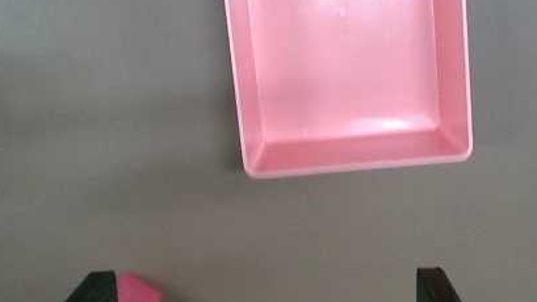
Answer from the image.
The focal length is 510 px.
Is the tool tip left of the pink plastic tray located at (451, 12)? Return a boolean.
true
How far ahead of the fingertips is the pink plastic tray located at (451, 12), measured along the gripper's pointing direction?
approximately 38.9 cm
